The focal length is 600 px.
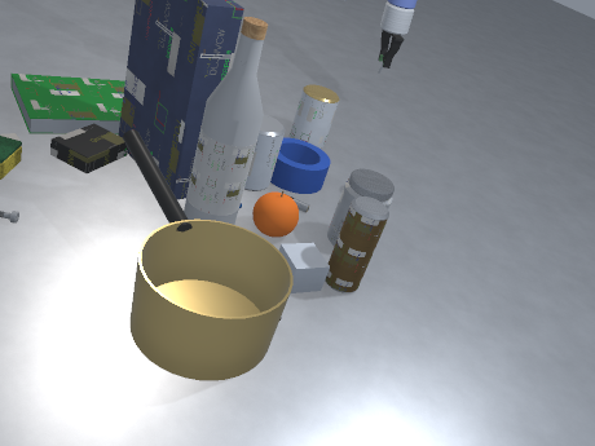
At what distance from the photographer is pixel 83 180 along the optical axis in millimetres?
890

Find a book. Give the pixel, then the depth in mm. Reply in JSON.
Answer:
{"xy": [67, 102], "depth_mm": 1016}

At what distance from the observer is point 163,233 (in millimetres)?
692

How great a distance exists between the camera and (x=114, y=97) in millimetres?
1081

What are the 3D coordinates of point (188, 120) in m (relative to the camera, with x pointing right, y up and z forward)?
(-0.151, 0.141, 0.840)

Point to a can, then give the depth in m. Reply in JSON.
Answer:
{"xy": [314, 115], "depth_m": 1.150}

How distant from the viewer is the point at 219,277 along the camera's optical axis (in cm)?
76.8

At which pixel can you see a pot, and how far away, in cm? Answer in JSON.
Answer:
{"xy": [203, 283], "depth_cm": 76.6}

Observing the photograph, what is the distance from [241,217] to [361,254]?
0.22m

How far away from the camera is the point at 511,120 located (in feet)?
5.76

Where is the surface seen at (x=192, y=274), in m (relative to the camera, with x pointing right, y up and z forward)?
(-0.133, -0.066, 0.761)

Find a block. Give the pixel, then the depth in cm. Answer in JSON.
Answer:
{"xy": [305, 266], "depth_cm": 78.9}

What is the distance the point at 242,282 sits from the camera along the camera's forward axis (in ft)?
2.50

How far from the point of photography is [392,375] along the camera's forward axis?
0.73 meters

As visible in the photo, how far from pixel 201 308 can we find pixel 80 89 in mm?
547

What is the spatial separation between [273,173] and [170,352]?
0.47 metres

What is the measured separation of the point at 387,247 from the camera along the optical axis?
970 millimetres
